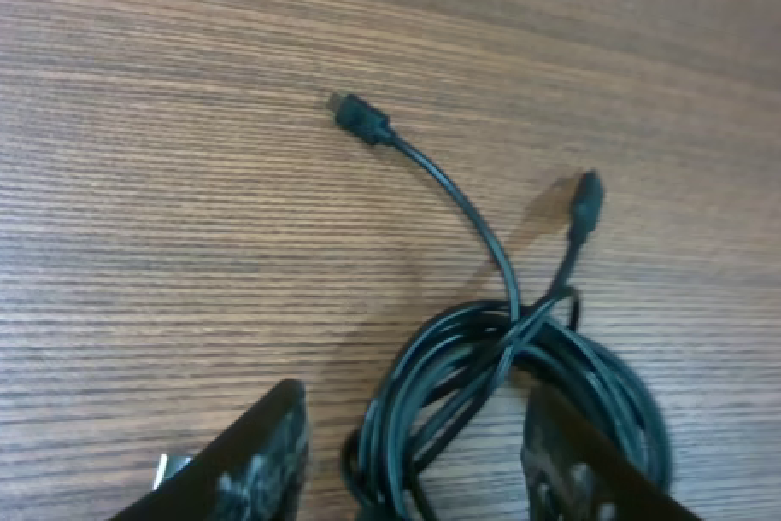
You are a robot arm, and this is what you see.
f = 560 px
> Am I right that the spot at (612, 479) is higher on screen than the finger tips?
No
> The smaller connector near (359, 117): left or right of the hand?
Left
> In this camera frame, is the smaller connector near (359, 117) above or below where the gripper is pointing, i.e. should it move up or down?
Up
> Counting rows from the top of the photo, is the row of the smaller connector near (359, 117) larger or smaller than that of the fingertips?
Smaller
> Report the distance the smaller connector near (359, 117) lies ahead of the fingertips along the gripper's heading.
103 millimetres
